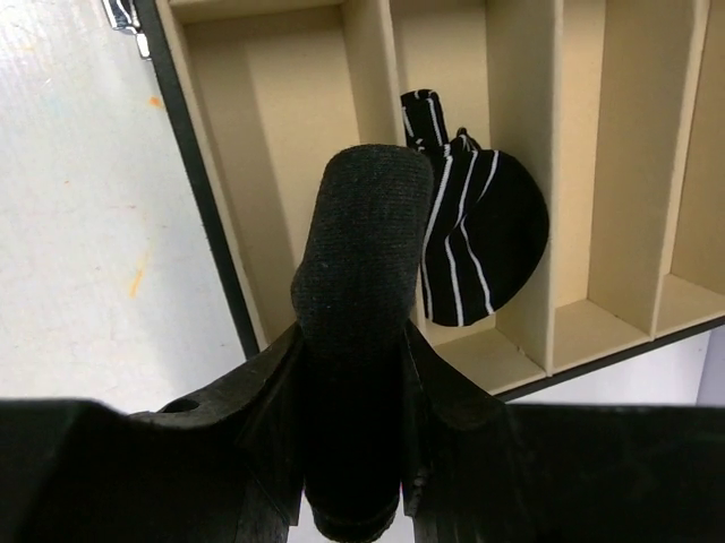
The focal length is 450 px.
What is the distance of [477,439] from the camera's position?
4.3 centimetres

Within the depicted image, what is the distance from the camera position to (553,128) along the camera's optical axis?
0.16 meters

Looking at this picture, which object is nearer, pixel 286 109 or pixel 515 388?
pixel 286 109

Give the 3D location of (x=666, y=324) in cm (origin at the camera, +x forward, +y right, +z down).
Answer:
(21.5, 14.4, 2.7)

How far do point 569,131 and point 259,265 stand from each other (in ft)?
0.50

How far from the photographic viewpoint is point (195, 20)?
141mm

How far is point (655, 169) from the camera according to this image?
0.613ft

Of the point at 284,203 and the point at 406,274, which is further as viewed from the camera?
the point at 284,203

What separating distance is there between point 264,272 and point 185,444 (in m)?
0.14

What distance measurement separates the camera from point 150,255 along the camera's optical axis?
0.18m

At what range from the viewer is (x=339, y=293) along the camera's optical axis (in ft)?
0.35

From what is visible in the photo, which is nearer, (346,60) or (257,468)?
(257,468)

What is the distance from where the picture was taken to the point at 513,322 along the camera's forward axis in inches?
8.30

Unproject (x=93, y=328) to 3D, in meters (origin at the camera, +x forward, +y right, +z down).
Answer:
(0.181, -0.114, 0.024)

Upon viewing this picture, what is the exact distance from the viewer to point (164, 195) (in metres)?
0.17

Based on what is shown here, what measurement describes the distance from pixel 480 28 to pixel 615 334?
15.4cm

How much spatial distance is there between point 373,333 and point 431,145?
0.07 m

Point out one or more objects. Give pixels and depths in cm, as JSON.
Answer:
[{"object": "plain black rolled sock", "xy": [357, 238], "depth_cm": 11.0}]
